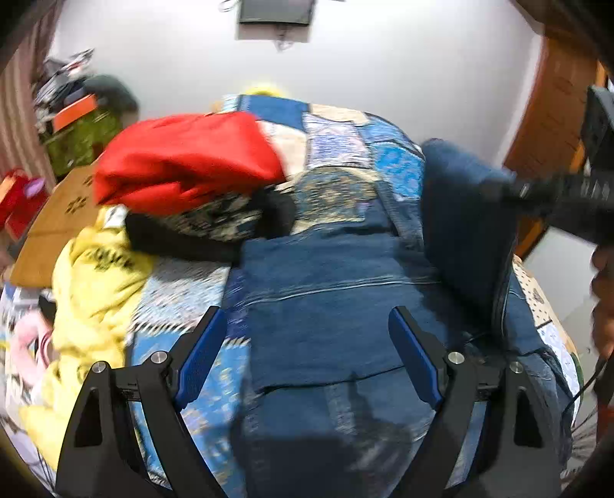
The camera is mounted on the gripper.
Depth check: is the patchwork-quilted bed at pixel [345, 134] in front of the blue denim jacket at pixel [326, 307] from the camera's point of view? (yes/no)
no

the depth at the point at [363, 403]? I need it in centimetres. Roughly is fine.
15cm

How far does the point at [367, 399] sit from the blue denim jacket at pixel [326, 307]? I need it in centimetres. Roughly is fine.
10cm

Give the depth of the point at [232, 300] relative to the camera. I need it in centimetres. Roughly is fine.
28cm

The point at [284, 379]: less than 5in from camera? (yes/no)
no

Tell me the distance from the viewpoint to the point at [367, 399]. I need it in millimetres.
149mm

